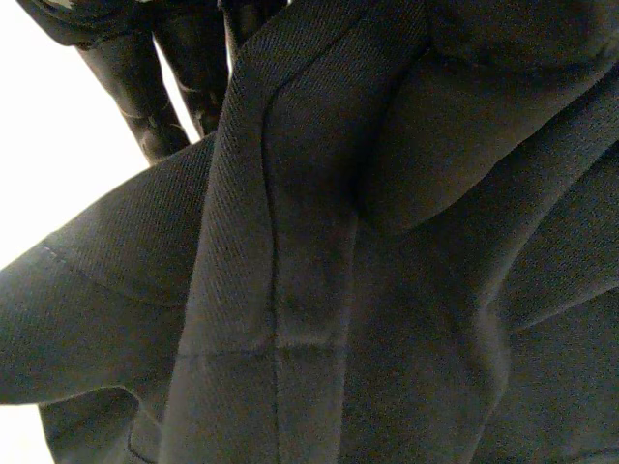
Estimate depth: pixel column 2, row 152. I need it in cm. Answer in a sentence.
Pixel column 2, row 152 has a depth from the camera of 55.7 centimetres.
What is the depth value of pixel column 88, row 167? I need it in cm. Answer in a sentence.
Along the camera's viewing axis, pixel column 88, row 167 is 56.2 centimetres out.
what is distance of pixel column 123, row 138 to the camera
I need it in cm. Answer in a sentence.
The depth of pixel column 123, row 138 is 58.1 centimetres.
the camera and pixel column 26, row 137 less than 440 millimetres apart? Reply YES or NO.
NO
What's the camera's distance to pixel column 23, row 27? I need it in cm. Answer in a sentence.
The distance between the lens and pixel column 23, row 27 is 62.7 centimetres.
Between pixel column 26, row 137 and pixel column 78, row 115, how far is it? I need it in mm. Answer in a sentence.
The Euclidean distance from pixel column 78, row 115 to pixel column 26, row 137 measures 80 millimetres.
